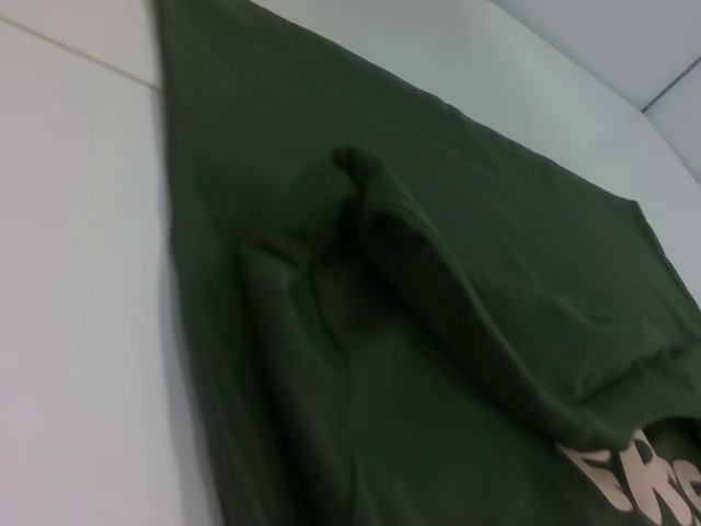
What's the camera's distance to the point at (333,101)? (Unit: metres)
0.417m
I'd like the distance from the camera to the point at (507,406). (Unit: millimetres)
317mm
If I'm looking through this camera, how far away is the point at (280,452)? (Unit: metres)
0.219m
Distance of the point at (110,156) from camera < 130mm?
no
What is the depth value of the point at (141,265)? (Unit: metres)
0.239m
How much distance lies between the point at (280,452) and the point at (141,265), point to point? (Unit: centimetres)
8.2cm
